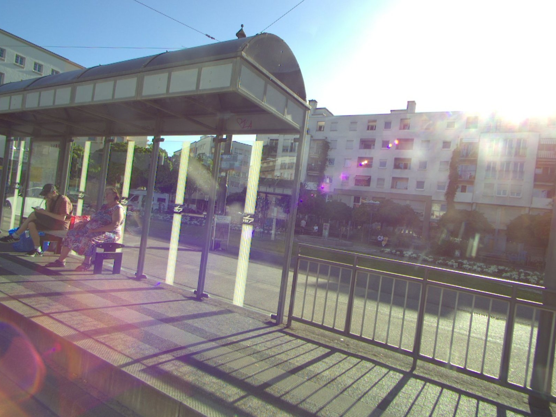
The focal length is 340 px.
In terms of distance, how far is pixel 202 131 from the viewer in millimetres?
4999

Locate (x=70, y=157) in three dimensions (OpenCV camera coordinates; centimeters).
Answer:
(-413, -97, 682)

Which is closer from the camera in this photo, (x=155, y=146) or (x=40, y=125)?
(x=155, y=146)

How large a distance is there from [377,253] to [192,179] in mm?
60429

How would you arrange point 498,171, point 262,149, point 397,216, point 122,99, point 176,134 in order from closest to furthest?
point 122,99 → point 262,149 → point 176,134 → point 397,216 → point 498,171

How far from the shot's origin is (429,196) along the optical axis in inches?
1908

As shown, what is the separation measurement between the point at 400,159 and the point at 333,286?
156 feet

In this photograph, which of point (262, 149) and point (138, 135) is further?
point (138, 135)

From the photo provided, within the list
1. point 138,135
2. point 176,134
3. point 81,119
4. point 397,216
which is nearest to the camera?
point 176,134

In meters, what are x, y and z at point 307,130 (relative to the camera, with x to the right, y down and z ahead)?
(0.36, -0.89, 4.12)

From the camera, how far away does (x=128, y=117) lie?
571cm

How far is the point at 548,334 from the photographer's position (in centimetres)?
649

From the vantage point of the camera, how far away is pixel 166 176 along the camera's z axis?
4706cm

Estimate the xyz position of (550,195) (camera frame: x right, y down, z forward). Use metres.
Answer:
(35.19, -1.59, 44.64)

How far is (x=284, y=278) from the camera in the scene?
854 cm

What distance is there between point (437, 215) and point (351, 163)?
1467cm

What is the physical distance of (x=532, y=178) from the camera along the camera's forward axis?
42.2 metres

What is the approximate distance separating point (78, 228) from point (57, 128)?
116 inches

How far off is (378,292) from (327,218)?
132ft

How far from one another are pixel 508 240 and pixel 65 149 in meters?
52.0

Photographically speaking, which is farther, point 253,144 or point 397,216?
point 397,216

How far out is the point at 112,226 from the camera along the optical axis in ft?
17.6

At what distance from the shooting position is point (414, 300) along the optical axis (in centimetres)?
840
